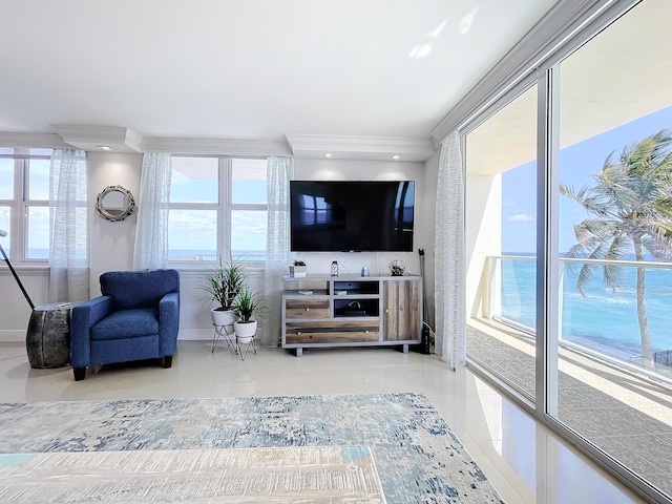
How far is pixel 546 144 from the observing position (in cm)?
214

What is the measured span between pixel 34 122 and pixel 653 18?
5.26 m

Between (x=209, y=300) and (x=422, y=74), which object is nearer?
(x=422, y=74)

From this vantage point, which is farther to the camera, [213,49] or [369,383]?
[369,383]

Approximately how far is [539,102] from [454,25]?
0.79 metres

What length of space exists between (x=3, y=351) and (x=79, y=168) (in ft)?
7.23

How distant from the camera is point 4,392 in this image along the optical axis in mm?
2604

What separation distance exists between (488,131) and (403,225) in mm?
1400

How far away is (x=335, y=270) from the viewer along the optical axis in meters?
3.92

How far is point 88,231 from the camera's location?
399 centimetres

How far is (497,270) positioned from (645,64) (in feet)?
11.0

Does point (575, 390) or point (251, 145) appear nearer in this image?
point (575, 390)

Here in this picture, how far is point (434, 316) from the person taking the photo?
389cm

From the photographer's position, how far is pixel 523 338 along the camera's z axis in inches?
161

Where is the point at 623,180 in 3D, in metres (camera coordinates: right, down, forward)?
(1.68, -0.42, 1.90)

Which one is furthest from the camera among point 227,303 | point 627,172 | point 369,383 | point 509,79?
point 227,303

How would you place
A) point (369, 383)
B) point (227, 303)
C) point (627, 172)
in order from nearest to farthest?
1. point (627, 172)
2. point (369, 383)
3. point (227, 303)

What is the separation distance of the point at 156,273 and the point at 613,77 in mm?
4384

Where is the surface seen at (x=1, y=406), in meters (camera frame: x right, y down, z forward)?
(-2.43, 1.13, 2.36)

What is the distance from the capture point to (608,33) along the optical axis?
191 centimetres

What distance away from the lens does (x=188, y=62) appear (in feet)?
7.54

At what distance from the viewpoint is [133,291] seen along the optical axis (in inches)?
139

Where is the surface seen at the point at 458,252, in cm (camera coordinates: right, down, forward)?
(121, 1, 320)
